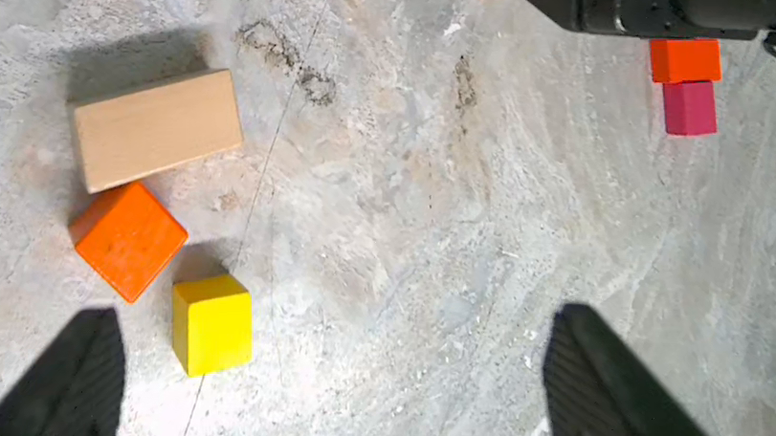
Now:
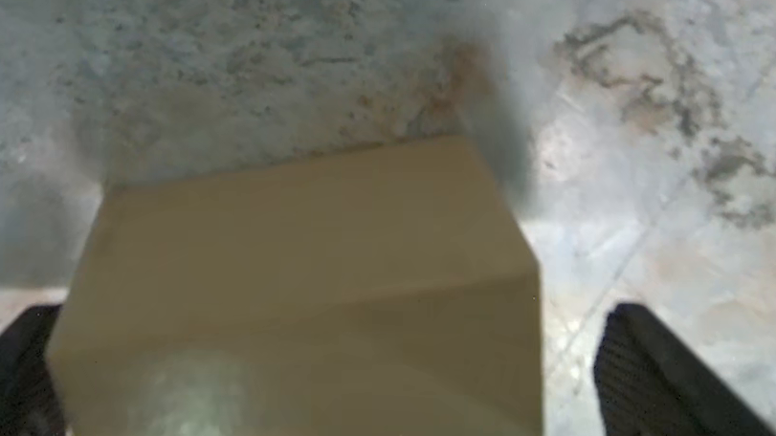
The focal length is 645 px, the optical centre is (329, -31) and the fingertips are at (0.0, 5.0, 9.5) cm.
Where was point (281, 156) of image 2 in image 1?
[137, 82]
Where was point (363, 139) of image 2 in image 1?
[169, 73]
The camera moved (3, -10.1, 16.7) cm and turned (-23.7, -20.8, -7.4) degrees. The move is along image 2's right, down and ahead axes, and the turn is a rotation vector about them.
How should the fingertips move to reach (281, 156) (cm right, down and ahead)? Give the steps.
In image 1: (137, 82)
Lens distortion: small
With the camera's turn undone = (137, 82) rotated by (23.7, 20.8, 7.4) degrees = (383, -201)
Disparity in y = -201 - 156 = -357 px
Pixels from centre = -201 - (-31) = -170 px
Depth = (focal length * move down - pixels from centre * move ahead) / disparity = (645 * (-10.1) - (-170) * 16.7) / (-357) = (-6514.5 - (-2839)) / (-357) = -3675.5 / (-357) = 10.3 cm
Right of the camera ~ -0.8 cm
Down from the camera ~ 2.8 cm
Offset = (right, down, depth) - fingertips = (-0.8, 2.8, 10.3) - (0.0, 5.0, 9.5) = (-0.8, -2.2, 0.8) cm
Between the fingers? no
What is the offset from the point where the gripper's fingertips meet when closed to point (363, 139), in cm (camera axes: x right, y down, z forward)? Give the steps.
In image 1: (169, 73)
Lens distortion: small
With the camera's turn undone = (169, 73) rotated by (23.7, 20.8, 7.4) degrees = (414, -206)
Disparity in y = -206 - 139 = -345 px
Pixels from centre = -206 - (-31) = -175 px
Depth = (focal length * move down - pixels from centre * move ahead) / disparity = (645 * (-10.1) - (-175) * 16.7) / (-345) = (-6514.5 - (-2922.5)) / (-345) = -3592 / (-345) = 10.4 cm
Right of the camera = (x - centre x) * depth / focal length = (363 - 329) * 10.4 / 645 = 0.5 cm
Down from the camera = (y - centre y) * depth / focal length = (139 - (-31)) * 10.4 / 645 = 2.7 cm
Offset = (right, down, depth) - fingertips = (0.5, 2.7, 10.4) - (0.0, 5.0, 9.5) = (0.5, -2.3, 0.9) cm
Between the fingers? no
